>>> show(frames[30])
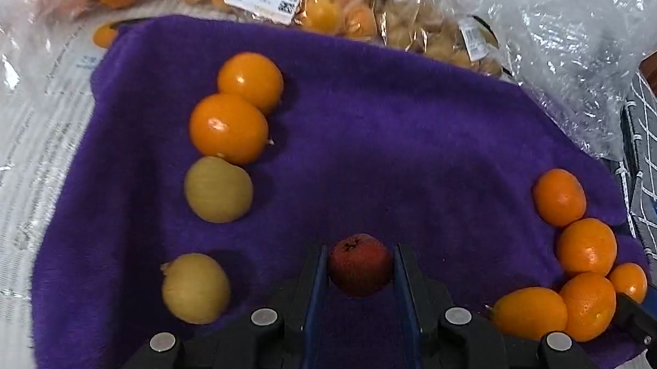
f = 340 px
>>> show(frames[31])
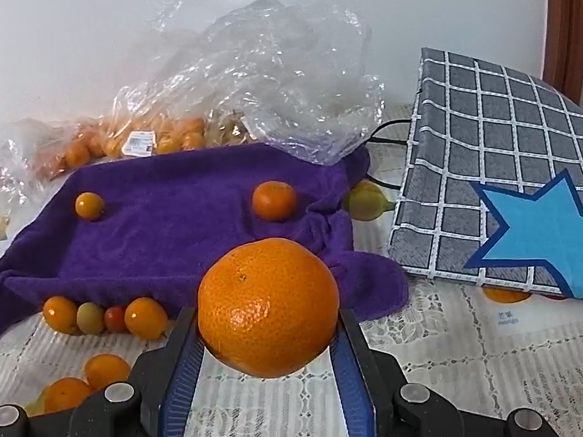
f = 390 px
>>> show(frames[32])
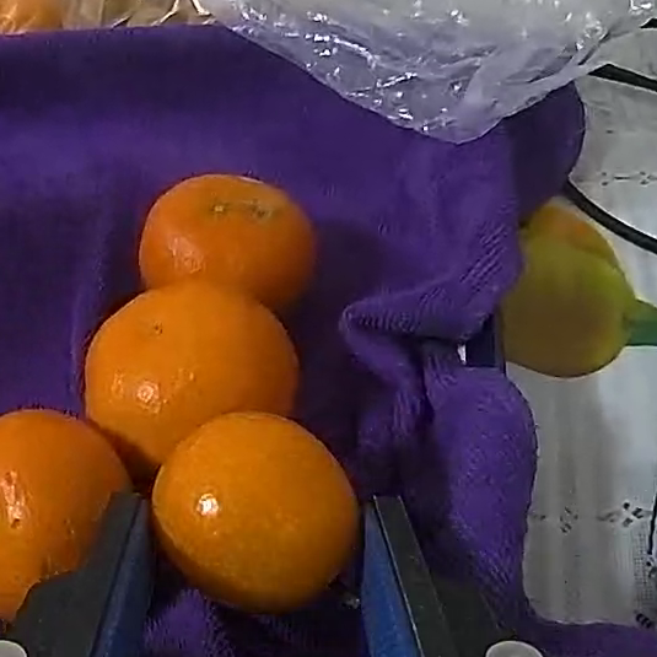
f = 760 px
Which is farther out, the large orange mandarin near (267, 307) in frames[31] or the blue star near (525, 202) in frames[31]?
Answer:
The blue star is the farther one.
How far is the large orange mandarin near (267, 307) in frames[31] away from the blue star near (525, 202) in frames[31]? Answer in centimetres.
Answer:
31.2 cm or so.
